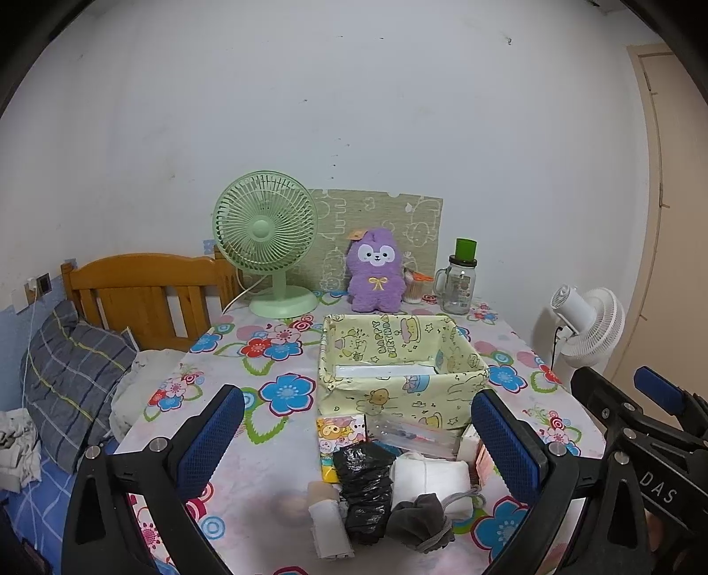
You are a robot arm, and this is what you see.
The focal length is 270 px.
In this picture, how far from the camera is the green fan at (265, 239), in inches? Around 19.2 inches
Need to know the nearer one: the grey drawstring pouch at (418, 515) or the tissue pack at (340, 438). The grey drawstring pouch
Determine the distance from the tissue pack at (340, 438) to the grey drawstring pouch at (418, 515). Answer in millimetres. Around 111 millimetres
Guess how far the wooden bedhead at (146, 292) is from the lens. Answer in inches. Around 28.2 inches
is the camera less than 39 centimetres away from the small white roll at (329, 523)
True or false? True
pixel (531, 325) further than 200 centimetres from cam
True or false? False
